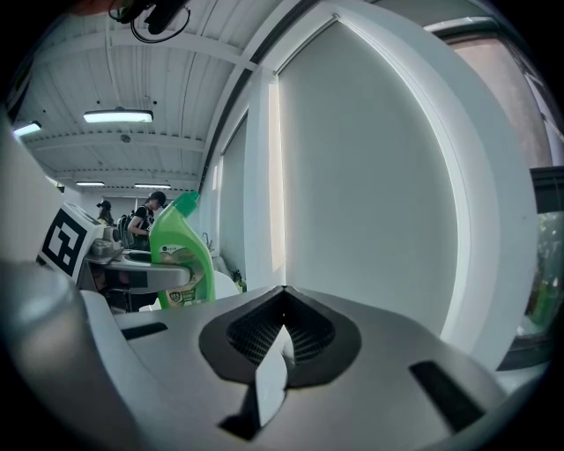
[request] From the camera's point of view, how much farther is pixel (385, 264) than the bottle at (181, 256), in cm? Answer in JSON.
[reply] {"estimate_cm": 21.7}
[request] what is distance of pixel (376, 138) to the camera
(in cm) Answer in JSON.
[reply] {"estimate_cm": 36.7}
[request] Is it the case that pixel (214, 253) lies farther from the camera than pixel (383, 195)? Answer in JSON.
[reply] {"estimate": true}
